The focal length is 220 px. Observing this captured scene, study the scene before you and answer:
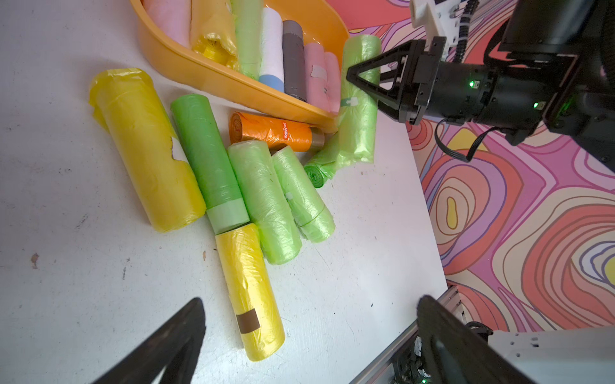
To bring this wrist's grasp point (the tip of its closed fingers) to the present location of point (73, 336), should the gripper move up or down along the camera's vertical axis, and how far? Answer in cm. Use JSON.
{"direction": "down", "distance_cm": 5.7}

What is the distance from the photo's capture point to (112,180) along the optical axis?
20.6 centimetres

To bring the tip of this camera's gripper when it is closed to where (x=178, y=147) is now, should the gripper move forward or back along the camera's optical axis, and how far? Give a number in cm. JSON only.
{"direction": "forward", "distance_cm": 11.8}

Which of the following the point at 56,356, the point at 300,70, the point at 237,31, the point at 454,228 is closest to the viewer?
the point at 56,356

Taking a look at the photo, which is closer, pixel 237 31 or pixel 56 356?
pixel 56 356

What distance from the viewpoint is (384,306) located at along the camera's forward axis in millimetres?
422

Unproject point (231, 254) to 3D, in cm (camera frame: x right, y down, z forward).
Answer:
(-8.1, 6.5, 22.5)

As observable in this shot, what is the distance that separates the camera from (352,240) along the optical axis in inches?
16.06

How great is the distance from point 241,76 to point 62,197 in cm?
19.2

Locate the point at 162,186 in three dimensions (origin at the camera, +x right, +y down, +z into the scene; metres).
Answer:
(-0.133, -0.002, 0.196)

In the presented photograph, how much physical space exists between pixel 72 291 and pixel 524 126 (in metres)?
0.45

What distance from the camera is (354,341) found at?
35.0 centimetres

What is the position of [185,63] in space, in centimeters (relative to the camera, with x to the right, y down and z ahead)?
(-12.8, -12.2, 22.3)

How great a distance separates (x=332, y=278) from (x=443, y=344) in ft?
0.95

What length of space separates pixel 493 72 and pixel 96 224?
0.41 metres

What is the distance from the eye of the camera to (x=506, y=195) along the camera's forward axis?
22.65 inches

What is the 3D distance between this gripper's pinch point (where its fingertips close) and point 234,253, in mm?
152

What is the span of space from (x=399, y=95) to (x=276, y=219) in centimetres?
19.7

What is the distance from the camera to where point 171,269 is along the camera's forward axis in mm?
219

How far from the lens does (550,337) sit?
311 millimetres

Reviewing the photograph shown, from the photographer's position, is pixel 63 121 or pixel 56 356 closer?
pixel 56 356

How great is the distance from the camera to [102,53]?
224mm

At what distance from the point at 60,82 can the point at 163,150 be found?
11.1 cm

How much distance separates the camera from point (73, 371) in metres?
0.16

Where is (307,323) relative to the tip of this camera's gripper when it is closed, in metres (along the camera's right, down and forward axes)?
(-0.001, 0.128, 0.209)

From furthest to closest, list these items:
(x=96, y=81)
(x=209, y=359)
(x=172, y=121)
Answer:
(x=172, y=121)
(x=209, y=359)
(x=96, y=81)

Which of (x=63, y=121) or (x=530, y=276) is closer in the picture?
(x=63, y=121)
